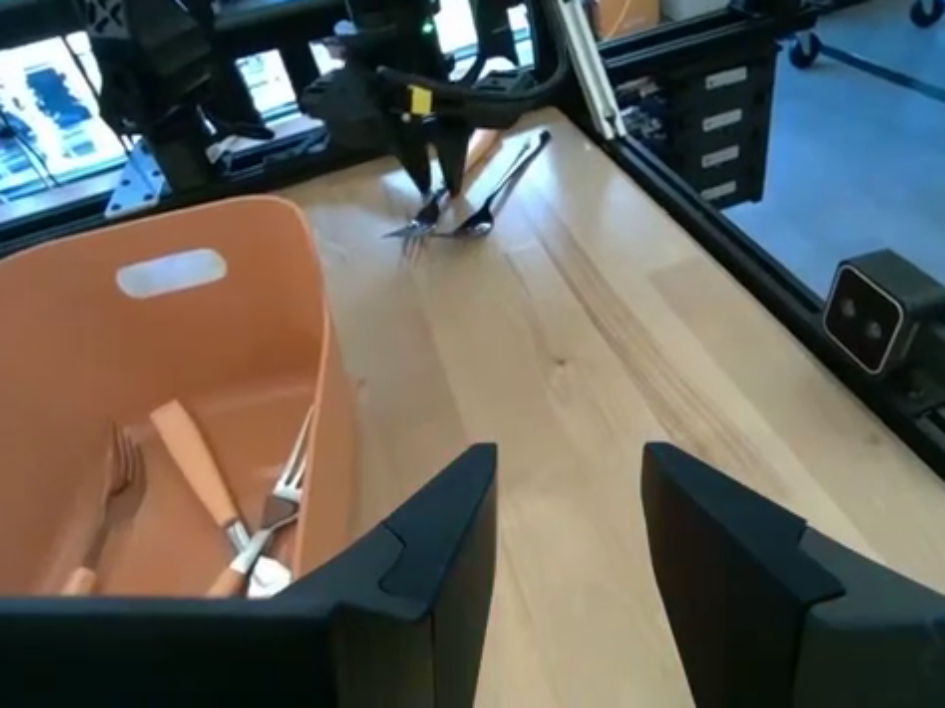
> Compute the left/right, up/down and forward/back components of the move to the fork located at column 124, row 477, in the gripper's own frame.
Left: 22.5 centimeters, down: 13.1 centimeters and forward: 21.5 centimeters.
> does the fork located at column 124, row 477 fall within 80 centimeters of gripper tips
Yes.
